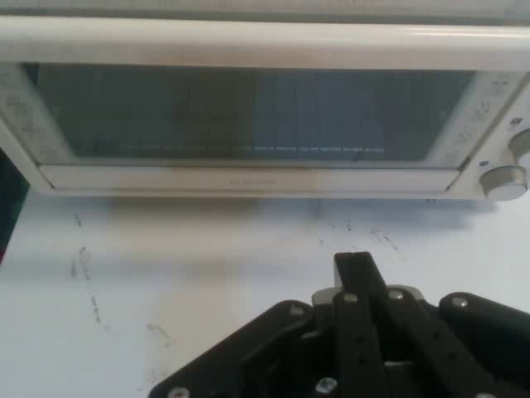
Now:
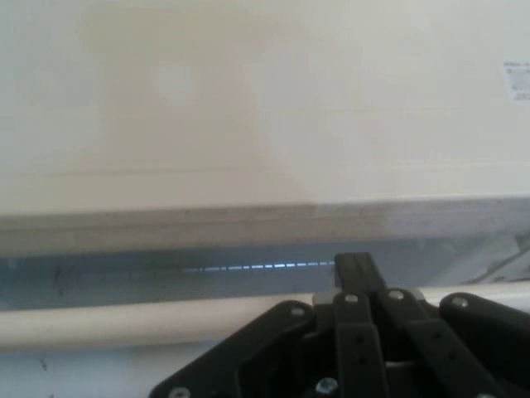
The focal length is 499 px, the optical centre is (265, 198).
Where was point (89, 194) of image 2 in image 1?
out of view
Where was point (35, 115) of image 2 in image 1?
out of view
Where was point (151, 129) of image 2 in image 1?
out of view
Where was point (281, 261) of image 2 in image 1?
[306, 144]
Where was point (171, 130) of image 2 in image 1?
out of view
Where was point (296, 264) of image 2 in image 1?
[320, 148]
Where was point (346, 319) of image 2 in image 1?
on the gripper
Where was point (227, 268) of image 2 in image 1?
[253, 147]
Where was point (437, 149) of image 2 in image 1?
out of view
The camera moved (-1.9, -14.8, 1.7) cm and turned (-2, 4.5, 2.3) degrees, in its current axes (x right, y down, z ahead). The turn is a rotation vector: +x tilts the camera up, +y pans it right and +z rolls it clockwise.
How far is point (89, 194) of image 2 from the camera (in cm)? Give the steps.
Same point in image 1: out of view, so can't triangulate
Depth ≈ 23.5 cm
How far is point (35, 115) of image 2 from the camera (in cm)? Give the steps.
Same point in image 1: out of view, so can't triangulate
Depth ≈ 24.7 cm
